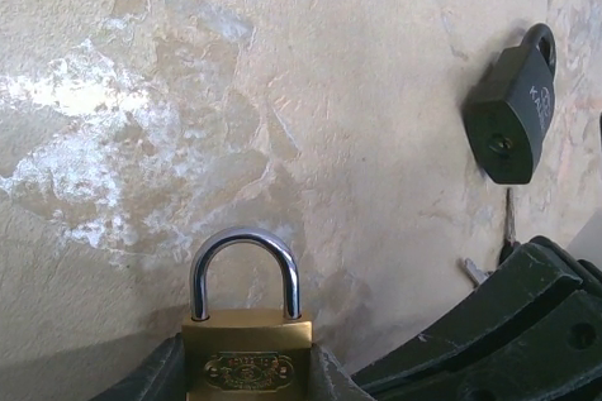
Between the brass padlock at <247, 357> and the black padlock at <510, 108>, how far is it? About 18.2 cm
